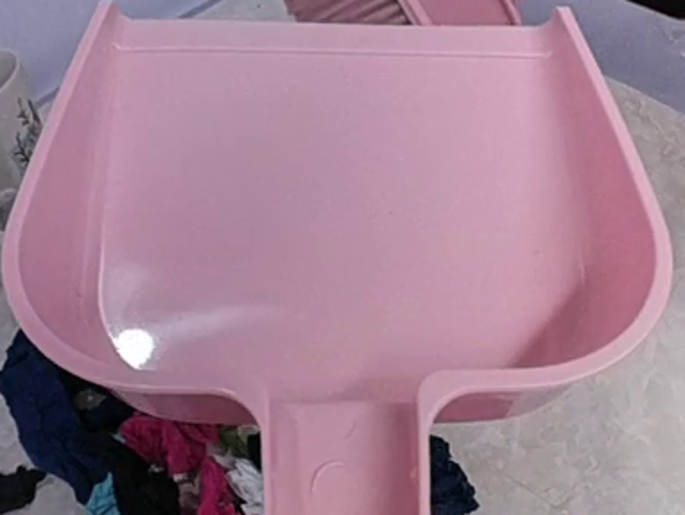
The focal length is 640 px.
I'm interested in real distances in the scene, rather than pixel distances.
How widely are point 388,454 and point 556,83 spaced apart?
0.124 metres

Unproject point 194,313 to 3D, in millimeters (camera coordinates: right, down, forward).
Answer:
(-35, 13, 147)

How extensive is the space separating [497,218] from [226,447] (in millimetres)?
263

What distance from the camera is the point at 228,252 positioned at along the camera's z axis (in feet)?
0.501

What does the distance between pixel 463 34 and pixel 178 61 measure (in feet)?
0.279

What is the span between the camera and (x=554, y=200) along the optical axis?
0.513 feet

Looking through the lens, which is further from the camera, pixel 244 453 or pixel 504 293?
pixel 244 453

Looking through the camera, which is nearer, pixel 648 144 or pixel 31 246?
pixel 31 246

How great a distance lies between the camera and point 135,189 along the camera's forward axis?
15.9 centimetres

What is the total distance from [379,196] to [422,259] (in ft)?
0.065

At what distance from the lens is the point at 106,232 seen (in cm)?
15.5

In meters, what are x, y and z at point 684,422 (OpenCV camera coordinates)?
(0.228, 0.112, 0.373)

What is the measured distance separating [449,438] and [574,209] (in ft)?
0.847

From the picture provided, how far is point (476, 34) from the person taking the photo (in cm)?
17.9

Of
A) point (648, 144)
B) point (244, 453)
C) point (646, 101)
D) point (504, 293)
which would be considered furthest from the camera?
point (646, 101)

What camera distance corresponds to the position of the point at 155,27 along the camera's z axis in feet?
0.596

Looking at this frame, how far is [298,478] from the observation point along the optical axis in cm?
9.1

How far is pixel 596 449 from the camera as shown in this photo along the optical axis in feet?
1.209

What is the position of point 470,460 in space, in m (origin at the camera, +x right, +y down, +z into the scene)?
(0.078, 0.124, 0.370)

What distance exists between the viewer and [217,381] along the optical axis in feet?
0.323

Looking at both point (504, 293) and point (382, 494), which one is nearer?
point (382, 494)

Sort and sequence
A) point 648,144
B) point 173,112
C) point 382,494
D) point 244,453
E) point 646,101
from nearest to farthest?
point 382,494 → point 173,112 → point 244,453 → point 648,144 → point 646,101

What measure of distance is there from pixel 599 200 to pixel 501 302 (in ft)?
0.116
